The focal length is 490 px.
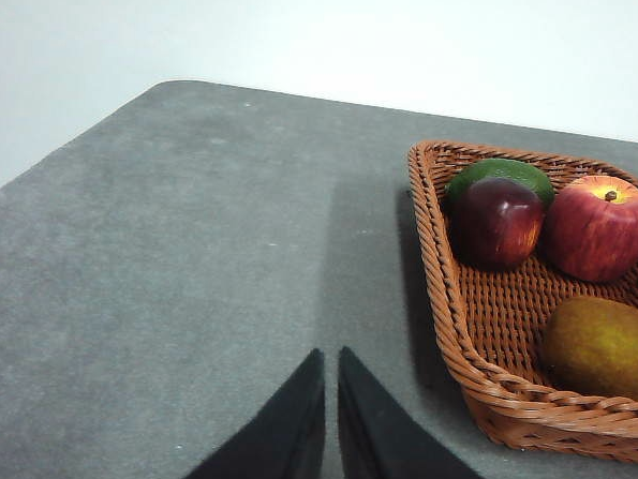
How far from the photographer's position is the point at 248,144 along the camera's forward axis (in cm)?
53.3

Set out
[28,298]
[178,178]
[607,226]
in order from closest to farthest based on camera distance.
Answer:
[28,298] < [607,226] < [178,178]

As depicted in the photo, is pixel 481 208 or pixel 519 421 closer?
pixel 519 421

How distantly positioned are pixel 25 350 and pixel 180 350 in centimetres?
7.9

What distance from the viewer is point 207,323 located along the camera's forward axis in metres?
0.292

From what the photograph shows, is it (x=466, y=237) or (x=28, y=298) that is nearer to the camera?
(x=28, y=298)

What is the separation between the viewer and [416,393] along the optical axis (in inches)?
10.29

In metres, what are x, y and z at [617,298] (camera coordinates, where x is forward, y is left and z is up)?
(0.345, -0.214, -0.042)

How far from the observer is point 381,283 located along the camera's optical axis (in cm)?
34.2

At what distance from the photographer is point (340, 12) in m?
0.636

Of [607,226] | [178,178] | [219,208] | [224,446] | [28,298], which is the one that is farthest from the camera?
[178,178]

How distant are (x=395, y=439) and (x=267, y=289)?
0.250m

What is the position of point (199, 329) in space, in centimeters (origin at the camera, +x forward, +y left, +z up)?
(28.7, 7.0, -5.3)

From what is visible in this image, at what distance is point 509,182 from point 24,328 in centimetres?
32.3

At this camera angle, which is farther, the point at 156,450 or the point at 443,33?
the point at 443,33

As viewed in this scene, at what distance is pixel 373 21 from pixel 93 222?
45.0cm

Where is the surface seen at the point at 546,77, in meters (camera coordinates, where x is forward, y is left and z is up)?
(0.660, -0.309, 0.220)

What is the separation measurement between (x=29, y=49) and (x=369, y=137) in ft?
1.613

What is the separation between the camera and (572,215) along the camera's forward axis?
0.338 m

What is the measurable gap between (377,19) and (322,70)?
97 mm

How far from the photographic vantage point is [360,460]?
0.085 meters

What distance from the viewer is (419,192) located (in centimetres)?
35.1

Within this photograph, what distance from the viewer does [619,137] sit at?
698mm
